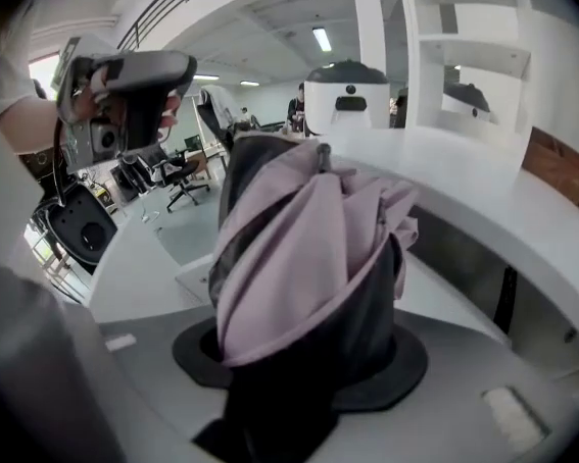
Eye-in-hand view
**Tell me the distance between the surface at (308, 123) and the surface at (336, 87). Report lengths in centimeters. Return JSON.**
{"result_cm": 28.4}

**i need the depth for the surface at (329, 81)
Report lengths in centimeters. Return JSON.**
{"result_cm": 62.2}

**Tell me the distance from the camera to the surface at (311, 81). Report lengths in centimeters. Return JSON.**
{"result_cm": 66.8}

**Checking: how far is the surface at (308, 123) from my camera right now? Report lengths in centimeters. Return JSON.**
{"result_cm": 86.6}

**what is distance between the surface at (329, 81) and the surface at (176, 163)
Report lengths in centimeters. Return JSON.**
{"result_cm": 219.5}

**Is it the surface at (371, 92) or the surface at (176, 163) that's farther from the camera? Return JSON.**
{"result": "surface at (176, 163)"}

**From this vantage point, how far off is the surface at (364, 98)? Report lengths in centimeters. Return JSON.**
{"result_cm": 63.7}

